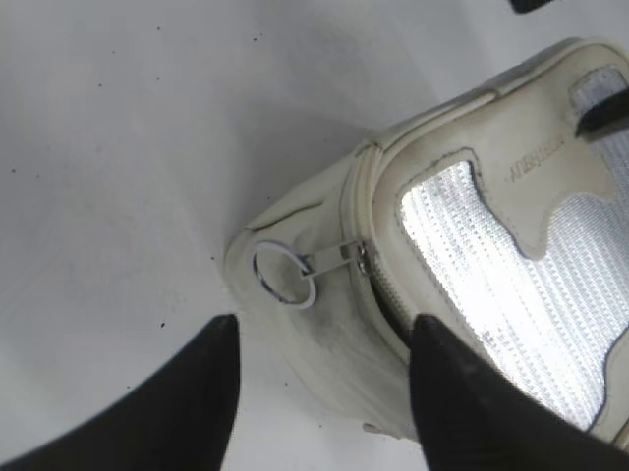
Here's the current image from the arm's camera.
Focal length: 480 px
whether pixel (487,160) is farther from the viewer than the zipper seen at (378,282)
yes
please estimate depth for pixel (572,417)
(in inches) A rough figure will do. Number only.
7
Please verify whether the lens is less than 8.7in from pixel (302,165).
no
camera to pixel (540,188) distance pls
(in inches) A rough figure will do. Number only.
8
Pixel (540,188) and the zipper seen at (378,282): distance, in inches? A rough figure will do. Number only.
3
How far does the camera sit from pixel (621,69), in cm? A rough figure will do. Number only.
23
